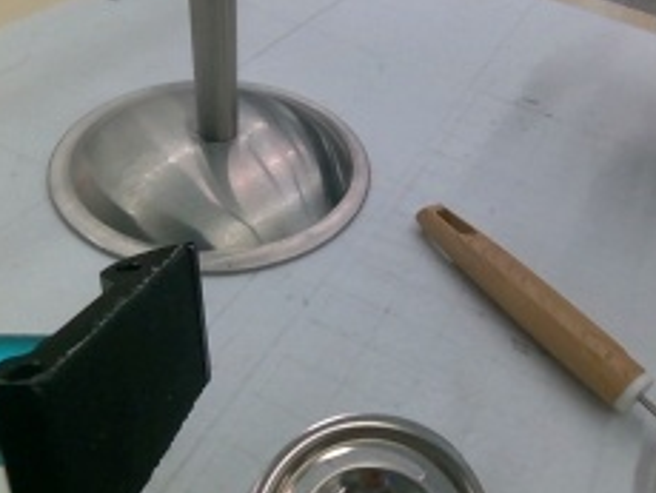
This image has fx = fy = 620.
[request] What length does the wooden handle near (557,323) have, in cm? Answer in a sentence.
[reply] That's around 11.9 cm.
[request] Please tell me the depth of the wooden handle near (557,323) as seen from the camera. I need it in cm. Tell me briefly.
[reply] Estimated at 24.1 cm.
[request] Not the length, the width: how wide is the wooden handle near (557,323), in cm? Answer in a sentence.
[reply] It's about 1.9 cm across.
